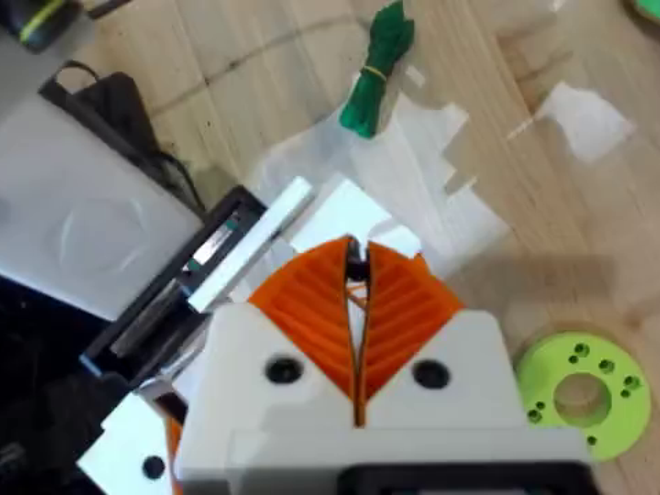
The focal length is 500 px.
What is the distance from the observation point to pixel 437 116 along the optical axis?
15.31 inches

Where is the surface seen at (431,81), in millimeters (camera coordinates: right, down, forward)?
(79, -130, 391)

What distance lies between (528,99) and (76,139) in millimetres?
323

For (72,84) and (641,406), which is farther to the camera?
(72,84)

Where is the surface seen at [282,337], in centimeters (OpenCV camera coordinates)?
(-1.2, 2.3, 12.7)

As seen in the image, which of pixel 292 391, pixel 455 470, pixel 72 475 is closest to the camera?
pixel 455 470

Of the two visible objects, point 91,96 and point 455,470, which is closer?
point 455,470

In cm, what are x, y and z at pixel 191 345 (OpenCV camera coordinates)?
(-6.7, 4.8, 24.7)

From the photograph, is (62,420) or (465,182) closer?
(465,182)

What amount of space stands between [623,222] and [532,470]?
1.083ft

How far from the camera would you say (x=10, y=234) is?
16.6 centimetres

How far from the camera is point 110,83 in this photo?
1.419ft

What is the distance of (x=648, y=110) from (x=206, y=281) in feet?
1.11

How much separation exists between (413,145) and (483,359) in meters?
0.29

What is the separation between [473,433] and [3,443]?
179.2 centimetres

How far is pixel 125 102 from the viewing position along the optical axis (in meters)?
0.43

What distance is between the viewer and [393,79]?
0.40 m

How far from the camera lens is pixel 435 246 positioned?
38.7 centimetres

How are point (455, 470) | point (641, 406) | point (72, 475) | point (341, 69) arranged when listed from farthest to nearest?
point (72, 475)
point (341, 69)
point (641, 406)
point (455, 470)

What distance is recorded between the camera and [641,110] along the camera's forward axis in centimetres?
36.0

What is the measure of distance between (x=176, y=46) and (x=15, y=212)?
31.9 cm

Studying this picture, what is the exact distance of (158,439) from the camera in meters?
0.22

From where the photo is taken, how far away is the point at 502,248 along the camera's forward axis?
377mm
